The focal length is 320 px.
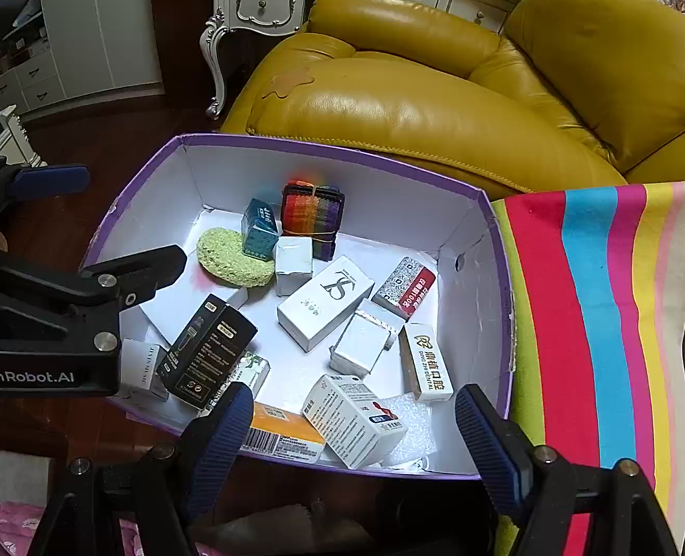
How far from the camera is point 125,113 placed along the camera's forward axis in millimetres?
1199

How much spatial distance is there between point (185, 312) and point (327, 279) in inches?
5.22

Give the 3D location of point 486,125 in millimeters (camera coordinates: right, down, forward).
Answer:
(131, -143, 258)

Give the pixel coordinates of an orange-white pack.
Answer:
(283,432)

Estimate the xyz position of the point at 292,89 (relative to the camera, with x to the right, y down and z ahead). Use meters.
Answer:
(-0.049, -0.176, 0.265)

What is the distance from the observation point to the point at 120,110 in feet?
3.977

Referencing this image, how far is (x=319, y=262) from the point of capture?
0.312 metres

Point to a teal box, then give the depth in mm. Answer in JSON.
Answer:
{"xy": [260, 229], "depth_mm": 271}

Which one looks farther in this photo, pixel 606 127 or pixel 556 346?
pixel 606 127

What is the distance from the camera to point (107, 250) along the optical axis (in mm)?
215

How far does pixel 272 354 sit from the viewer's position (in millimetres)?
275

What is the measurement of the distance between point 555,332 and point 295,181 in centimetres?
25.3

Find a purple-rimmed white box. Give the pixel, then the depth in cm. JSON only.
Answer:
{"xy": [468, 231], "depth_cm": 27.2}

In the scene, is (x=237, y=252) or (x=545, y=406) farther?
(x=237, y=252)

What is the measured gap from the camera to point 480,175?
10.49 inches

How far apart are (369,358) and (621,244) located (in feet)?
0.900

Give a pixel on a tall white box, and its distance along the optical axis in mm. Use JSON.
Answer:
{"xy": [324, 302], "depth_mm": 279}

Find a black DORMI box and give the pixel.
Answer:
(207, 351)

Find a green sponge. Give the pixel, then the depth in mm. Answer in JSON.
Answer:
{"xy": [233, 257], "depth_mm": 275}

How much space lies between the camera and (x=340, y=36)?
2.082 ft

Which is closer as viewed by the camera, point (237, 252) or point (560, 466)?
point (560, 466)

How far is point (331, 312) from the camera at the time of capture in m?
0.275

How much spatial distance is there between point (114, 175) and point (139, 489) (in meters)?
1.381
